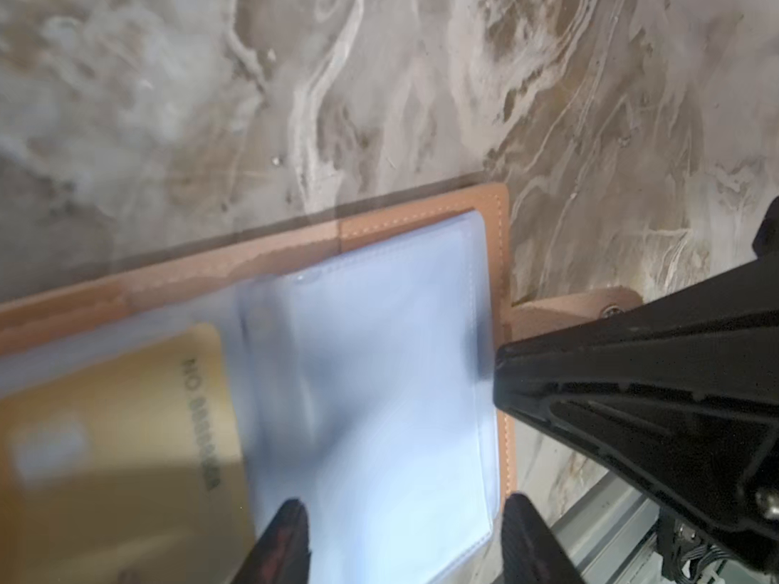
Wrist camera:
Operator: Determine the left-right offset of the gold card seen at <26, 510> from the fingertips. Measure in meters. Answer in JSON. Use signs: + is right.
Robot: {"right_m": -0.055}
Operator: gripper cam: up or down to line up with the gold card seen at <26, 510>? Answer in JSON.
Robot: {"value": "up"}
